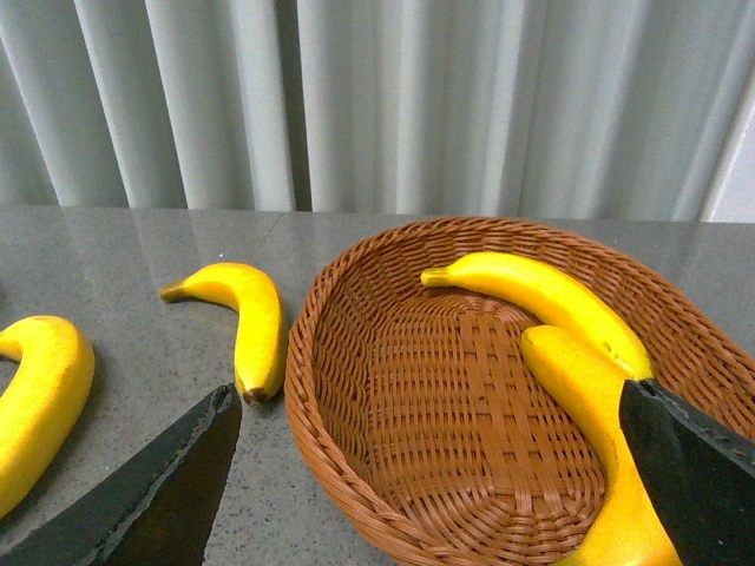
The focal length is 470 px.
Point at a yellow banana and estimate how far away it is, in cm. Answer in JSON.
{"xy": [531, 283], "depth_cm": 37.3}
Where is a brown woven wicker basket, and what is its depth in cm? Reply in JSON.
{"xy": [426, 427], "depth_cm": 29.0}
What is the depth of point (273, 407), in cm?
31.5
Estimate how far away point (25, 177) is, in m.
0.66
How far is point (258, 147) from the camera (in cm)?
61.7
